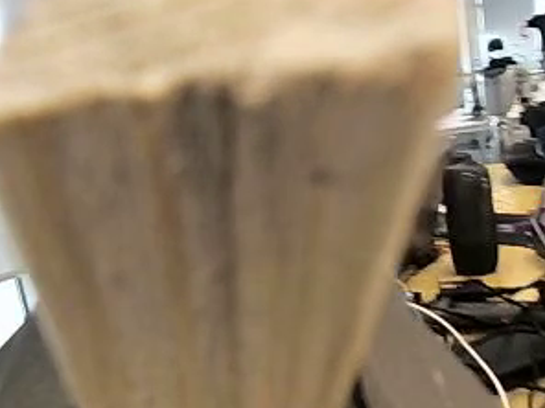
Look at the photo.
1. What distance separates point [510, 388] from the camera?
28.2 inches.
2. What distance separates point [4, 379] from the camera?
2.4 inches.
3. What distance separates point [514, 317] from the camera?
33.2 inches.
4. What distance separates point [28, 346] from the camera?
2.6 inches.
5. What distance separates point [450, 390] from the camera?
2.5 inches.
6. What distance separates point [422, 401] from the camera?
2.4 inches.
7. Tell me how far into the scene point [229, 289] sits, measured from the camera.
2.0 inches.
